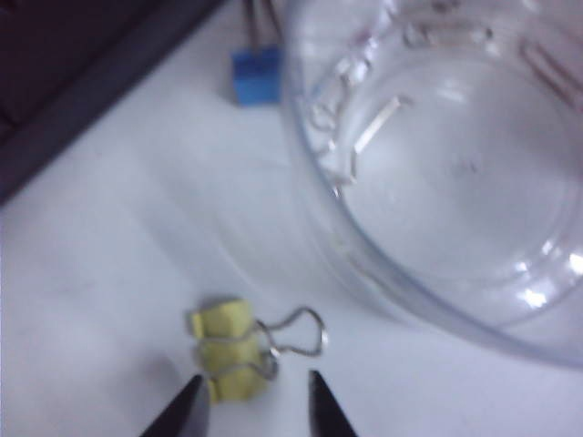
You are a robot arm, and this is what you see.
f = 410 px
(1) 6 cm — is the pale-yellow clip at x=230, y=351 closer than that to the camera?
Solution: Nope
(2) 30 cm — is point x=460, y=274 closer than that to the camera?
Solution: Yep
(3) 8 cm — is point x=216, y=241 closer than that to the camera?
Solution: Nope
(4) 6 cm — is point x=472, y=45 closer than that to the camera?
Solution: Nope
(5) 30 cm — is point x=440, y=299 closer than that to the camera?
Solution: Yep
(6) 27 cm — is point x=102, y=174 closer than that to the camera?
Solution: Yep
